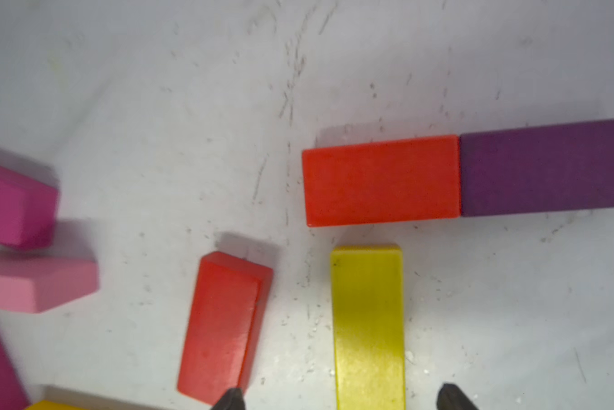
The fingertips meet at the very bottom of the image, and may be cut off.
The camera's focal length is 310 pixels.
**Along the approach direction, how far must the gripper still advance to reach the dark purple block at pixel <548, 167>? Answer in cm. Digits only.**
4.5

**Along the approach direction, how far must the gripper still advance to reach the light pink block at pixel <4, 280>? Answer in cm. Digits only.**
4.0

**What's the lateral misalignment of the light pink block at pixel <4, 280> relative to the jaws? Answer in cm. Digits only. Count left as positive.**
13.9

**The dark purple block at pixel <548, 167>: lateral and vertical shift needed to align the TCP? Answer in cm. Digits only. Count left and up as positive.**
(-7.4, 5.8)

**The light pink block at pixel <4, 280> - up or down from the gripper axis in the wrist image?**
up

